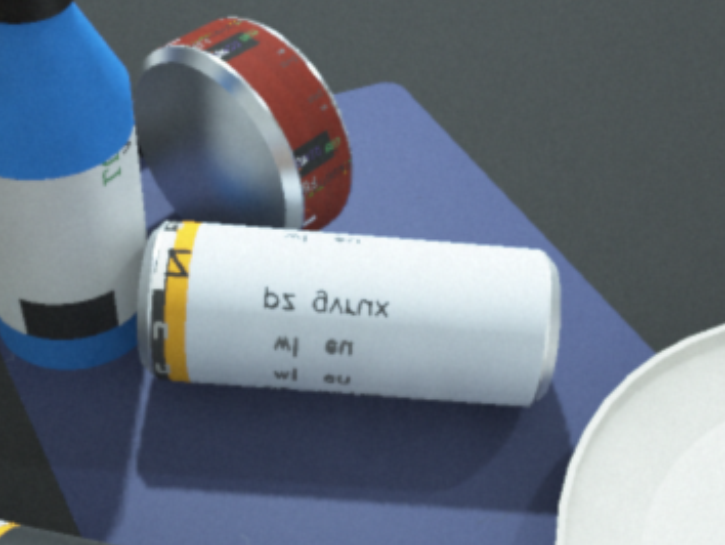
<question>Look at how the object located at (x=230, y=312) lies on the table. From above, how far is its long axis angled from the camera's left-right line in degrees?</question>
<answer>3°.</answer>
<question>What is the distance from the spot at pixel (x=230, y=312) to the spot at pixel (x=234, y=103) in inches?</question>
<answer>2.9 inches.</answer>
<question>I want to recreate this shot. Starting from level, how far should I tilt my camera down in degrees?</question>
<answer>43°.</answer>
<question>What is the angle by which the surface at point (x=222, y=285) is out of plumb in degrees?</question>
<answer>59°.</answer>
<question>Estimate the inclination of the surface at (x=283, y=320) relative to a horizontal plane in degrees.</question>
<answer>52°.</answer>
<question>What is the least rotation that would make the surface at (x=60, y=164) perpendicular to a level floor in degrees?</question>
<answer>0°.</answer>
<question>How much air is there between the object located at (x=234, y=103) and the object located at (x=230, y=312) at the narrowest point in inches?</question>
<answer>0.2 inches.</answer>
